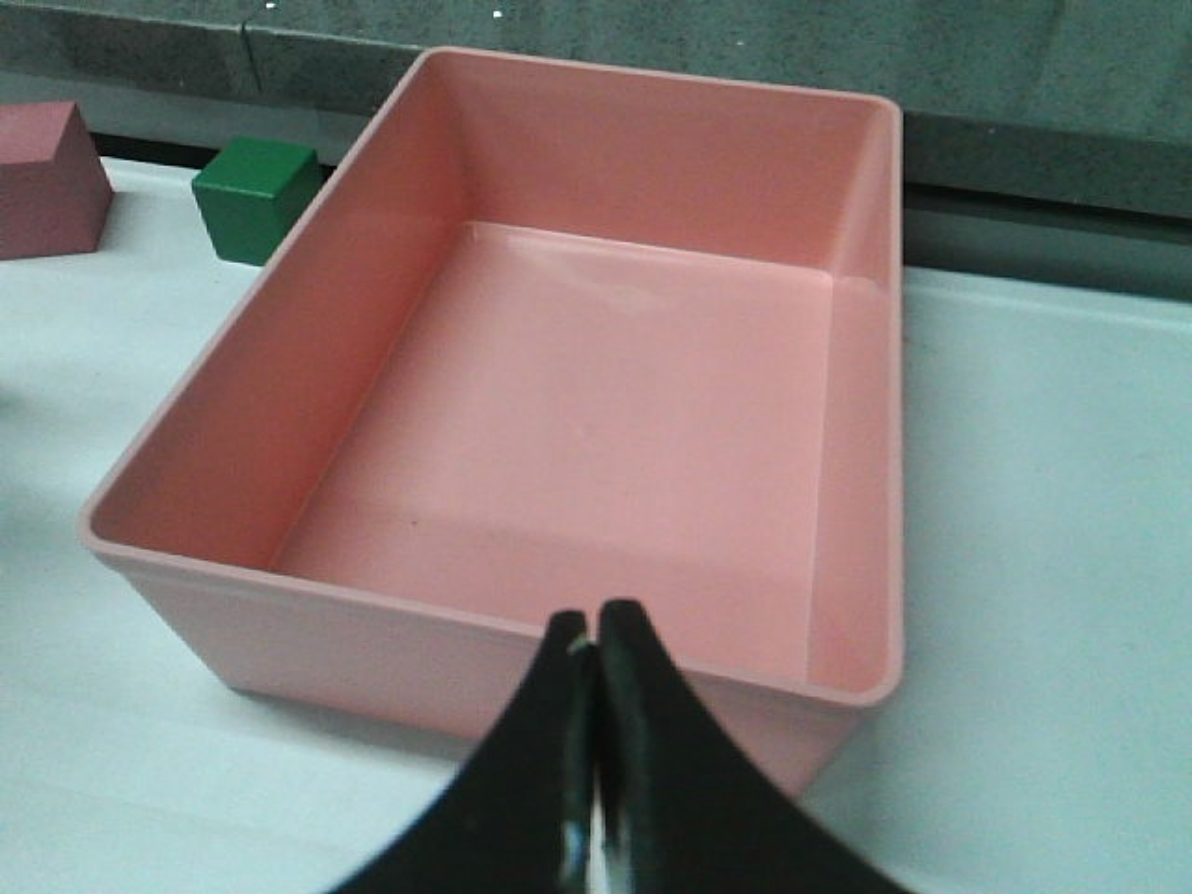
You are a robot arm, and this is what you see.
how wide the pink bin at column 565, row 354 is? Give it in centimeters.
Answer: 23.7 cm
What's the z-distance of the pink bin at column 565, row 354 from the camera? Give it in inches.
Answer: 18.3 in
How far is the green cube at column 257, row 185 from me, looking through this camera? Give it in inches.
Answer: 18.9 in
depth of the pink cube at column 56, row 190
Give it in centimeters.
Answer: 48.5 cm
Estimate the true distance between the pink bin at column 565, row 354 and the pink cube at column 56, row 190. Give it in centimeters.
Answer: 28.1 cm
